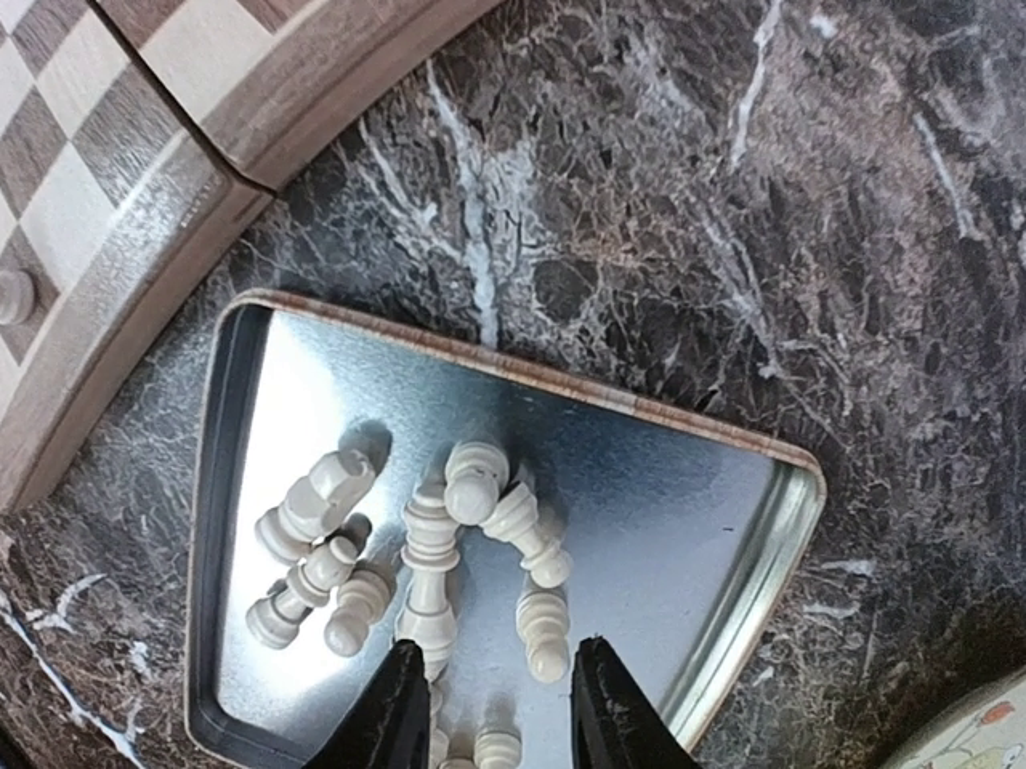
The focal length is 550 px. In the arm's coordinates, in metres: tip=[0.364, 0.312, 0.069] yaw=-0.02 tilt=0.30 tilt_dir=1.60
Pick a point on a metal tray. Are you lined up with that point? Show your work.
Metal tray: pixel (690, 513)
Going straight down, the gripper lands at: (503, 544)
Offset right in the image ~ 0.052 m
Offset up in the image ~ 0.008 m
Image right, in the arm's axes = (cos(yaw), sin(yaw)) = (cos(-0.02), sin(-0.02)) = (1.000, -0.020)
Image up, in the arm's axes = (-sin(yaw), cos(yaw)) = (0.020, 1.000)
Move = offset right * image right + offset up * image up = 0.052 * (1.000, -0.020) + 0.008 * (0.020, 1.000) = (0.052, 0.007) m
Goal = tip + move = (0.364, 0.312) + (0.052, 0.007) = (0.416, 0.319) m
Length of the move = sqrt(0.052**2 + 0.007**2) = 0.052 m
Lined up (within 0.02 m)? 0.052 >= 0.02, so no
